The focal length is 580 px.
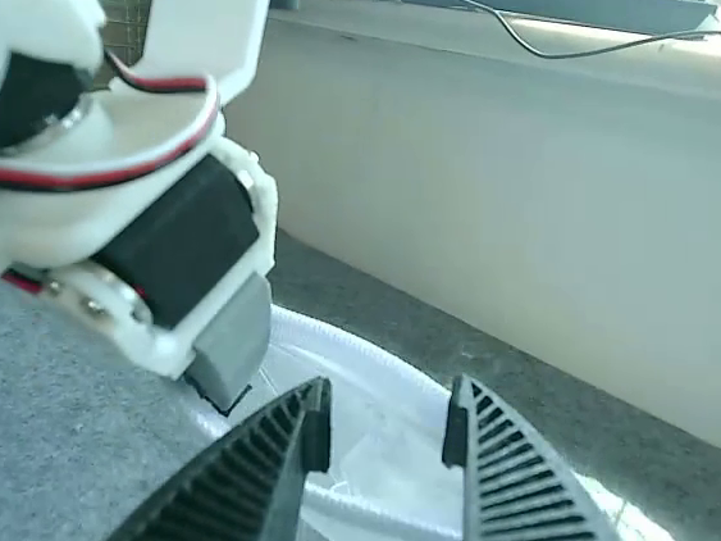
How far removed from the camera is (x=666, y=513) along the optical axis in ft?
1.187

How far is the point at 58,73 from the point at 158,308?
0.150ft

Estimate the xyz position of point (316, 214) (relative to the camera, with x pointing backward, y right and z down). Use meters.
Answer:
(-0.672, -0.050, -0.065)

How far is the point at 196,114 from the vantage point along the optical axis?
0.361 feet

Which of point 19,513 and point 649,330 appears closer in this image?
point 19,513

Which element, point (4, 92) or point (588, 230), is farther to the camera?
point (588, 230)

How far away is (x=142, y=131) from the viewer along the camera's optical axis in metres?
0.111

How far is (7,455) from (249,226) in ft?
1.061

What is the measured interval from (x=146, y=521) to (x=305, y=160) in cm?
59.9

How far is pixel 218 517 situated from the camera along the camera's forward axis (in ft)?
0.280

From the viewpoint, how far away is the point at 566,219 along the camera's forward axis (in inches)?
18.14

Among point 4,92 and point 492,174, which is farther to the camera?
point 492,174

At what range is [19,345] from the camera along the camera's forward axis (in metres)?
0.462

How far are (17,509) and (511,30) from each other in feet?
1.413

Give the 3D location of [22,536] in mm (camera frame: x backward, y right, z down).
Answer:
(-308, -180, 142)

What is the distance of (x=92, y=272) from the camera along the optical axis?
10.7cm

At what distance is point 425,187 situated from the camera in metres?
0.551
